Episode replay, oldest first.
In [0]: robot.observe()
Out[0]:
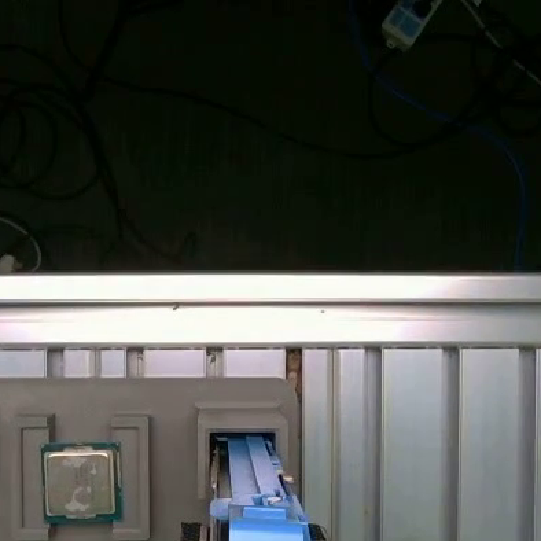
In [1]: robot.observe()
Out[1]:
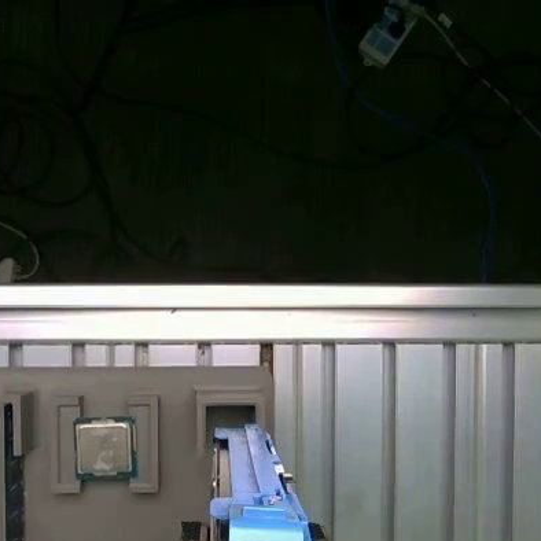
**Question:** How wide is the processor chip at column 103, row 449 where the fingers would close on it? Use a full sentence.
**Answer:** The real width of the processor chip at column 103, row 449 is roughly 35 mm.

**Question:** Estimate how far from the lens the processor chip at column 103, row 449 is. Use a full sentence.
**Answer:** The processor chip at column 103, row 449 is at a depth of 325 mm.

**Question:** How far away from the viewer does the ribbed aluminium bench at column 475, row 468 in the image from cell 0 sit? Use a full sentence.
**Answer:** By my estimate, the ribbed aluminium bench at column 475, row 468 in the image from cell 0 is 276 mm from the camera.

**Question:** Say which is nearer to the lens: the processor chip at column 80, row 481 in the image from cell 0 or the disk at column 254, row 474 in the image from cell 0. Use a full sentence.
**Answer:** Between the processor chip at column 80, row 481 in the image from cell 0 and the disk at column 254, row 474 in the image from cell 0, the one closer to the camera is the disk.

